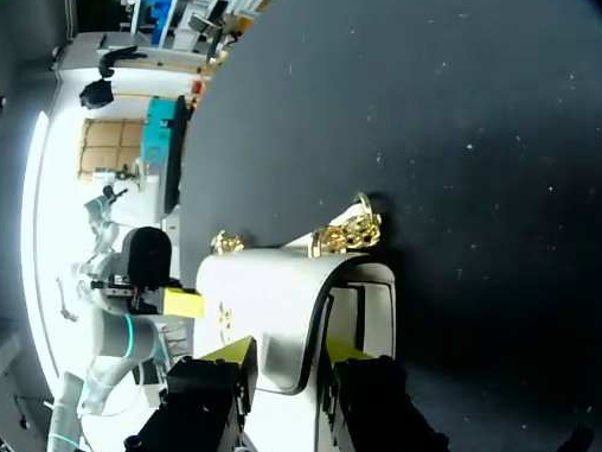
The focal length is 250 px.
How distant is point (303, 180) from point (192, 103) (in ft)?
10.75

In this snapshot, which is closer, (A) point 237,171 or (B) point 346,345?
(B) point 346,345

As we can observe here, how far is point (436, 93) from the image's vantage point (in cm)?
9.7

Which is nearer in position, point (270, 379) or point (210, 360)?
point (210, 360)

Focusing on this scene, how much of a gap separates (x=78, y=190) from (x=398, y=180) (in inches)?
129.90

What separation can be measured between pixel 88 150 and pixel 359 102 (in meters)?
3.39

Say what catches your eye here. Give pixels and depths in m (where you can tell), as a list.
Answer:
- bag (262, 292): 0.127 m
- gold chain (350, 234)

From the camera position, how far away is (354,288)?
0.354 feet

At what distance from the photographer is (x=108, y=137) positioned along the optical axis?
2.29m

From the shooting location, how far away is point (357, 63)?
5.49 inches

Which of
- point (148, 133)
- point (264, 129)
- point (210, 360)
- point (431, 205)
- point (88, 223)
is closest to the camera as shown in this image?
point (210, 360)

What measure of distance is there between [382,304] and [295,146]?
13.9 centimetres

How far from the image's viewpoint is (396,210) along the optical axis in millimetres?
119

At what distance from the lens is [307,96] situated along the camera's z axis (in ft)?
0.60

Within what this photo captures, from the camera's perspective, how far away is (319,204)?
0.548ft

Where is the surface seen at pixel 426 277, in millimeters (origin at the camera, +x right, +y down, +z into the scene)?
(57, 22, 103)

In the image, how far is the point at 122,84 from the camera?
2.34m

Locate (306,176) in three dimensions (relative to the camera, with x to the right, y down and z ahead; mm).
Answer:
(4, -36, 181)
